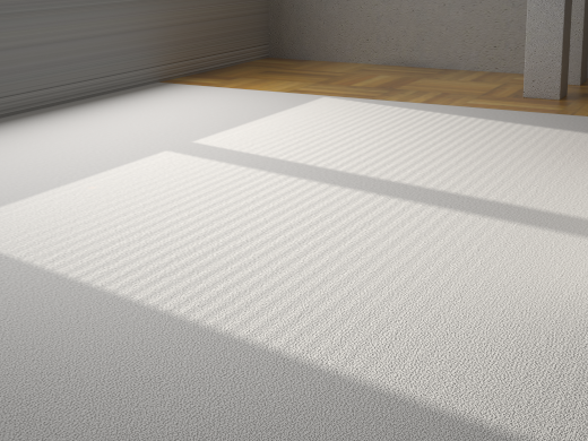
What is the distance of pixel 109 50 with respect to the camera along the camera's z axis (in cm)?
536

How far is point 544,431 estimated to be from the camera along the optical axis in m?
1.78

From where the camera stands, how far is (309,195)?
3340 mm

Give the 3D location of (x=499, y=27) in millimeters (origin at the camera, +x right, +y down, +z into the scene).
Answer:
(1307, -1225, 6240)

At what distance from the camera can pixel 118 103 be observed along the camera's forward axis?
16.8 feet

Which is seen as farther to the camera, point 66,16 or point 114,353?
point 66,16

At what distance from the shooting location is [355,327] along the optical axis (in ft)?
7.34

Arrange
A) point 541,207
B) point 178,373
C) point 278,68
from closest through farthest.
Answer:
point 178,373
point 541,207
point 278,68

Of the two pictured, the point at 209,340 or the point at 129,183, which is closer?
the point at 209,340

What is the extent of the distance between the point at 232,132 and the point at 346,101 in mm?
1019

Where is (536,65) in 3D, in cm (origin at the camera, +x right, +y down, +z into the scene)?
(130, -83, 526)

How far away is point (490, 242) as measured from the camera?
2.83 metres

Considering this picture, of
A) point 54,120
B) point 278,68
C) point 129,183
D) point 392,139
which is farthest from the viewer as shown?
point 278,68

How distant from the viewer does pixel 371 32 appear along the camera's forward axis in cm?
663

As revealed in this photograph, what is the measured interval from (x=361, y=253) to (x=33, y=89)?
2677mm

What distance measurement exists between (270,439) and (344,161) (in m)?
2.17

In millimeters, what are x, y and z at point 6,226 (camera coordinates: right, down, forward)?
(-845, 15, 2992)

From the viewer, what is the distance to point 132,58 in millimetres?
5566

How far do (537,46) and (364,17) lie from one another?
168cm

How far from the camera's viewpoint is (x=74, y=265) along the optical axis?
2.65m

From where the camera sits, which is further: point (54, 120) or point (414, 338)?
point (54, 120)

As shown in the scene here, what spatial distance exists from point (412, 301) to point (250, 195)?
108 cm

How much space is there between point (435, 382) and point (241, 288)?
2.19 feet
